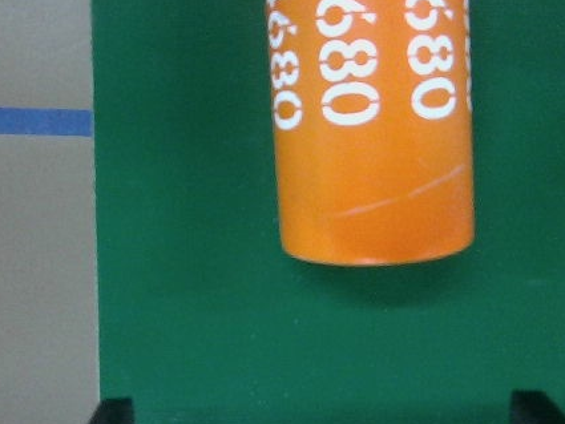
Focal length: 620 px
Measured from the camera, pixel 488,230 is 170 millimetres away.
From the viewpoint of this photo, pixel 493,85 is 163 millimetres away.
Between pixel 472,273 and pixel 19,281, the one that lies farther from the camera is pixel 19,281.
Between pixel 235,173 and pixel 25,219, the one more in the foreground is pixel 235,173.
